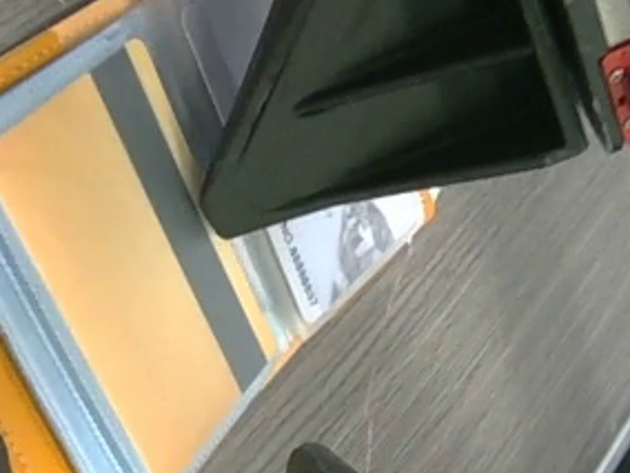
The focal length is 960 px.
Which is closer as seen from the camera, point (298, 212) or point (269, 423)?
point (298, 212)

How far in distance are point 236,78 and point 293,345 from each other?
68mm

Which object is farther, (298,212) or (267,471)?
(267,471)

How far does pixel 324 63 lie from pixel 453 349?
15.3cm

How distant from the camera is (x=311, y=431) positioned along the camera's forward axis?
0.267 m

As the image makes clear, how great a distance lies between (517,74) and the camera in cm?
19.5

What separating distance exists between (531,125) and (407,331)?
0.118m

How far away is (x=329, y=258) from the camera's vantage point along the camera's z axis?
253 millimetres

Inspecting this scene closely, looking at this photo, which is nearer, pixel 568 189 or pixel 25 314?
pixel 25 314

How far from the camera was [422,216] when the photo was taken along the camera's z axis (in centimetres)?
29.5

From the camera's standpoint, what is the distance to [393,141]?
0.205 meters

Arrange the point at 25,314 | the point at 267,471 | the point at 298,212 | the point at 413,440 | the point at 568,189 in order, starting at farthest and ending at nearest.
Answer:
the point at 568,189
the point at 413,440
the point at 267,471
the point at 298,212
the point at 25,314

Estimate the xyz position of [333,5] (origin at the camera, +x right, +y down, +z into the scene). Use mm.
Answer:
(3, -42, 186)

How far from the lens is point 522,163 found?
19.4 cm

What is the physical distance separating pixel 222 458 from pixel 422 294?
0.096 metres

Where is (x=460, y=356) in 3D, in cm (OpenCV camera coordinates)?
(4.7, 4.0, 32.5)

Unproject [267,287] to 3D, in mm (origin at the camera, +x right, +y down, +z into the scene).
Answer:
(-12, 13, 236)

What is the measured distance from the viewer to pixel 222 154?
0.208m

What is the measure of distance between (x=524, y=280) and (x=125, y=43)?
19.7 centimetres

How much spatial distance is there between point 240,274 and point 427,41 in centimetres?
7.1

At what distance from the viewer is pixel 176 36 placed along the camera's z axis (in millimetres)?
215

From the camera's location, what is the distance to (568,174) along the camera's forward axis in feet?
1.251

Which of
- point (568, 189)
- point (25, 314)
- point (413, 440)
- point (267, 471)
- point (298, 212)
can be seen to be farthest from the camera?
point (568, 189)
